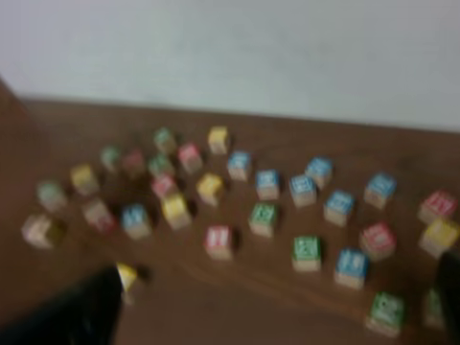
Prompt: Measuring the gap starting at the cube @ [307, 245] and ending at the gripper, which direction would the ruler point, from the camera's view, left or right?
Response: Left.

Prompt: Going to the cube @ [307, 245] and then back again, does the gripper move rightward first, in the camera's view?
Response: Yes.

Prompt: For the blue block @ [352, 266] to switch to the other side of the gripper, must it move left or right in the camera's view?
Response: Left.

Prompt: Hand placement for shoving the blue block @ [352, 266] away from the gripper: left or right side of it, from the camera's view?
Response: Left.

